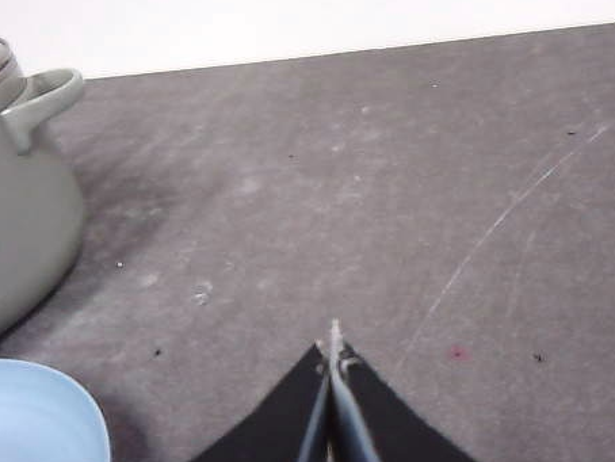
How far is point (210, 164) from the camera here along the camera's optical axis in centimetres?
53.9

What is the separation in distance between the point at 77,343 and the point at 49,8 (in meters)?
0.599

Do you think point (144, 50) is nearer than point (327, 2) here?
No

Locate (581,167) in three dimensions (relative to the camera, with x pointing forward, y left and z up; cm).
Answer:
(42.8, -19.4, 4.5)

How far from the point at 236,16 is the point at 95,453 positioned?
61.9 cm

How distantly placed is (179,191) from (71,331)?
0.556ft

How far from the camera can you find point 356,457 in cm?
9.2

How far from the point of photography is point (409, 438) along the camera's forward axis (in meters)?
0.087

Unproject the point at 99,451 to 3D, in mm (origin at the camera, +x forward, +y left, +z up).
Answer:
(259, 87, -92)

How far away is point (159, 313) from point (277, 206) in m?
0.129

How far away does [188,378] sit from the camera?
0.314 meters

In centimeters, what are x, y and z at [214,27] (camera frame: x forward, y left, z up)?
(77.9, 11.6, 25.6)

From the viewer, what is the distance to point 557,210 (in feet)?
1.269

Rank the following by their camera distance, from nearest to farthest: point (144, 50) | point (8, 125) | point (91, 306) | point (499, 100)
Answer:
point (8, 125) → point (91, 306) → point (499, 100) → point (144, 50)

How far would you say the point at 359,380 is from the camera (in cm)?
10.8

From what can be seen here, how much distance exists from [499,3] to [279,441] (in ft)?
2.366

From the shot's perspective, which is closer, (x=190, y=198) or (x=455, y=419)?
(x=455, y=419)

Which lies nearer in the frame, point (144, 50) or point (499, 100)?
point (499, 100)

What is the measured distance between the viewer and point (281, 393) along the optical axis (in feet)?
0.336

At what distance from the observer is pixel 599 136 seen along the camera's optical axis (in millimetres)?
462

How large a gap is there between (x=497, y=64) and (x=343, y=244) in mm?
353

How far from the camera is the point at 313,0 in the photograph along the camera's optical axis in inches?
29.13

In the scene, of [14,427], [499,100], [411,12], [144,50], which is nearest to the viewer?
[14,427]
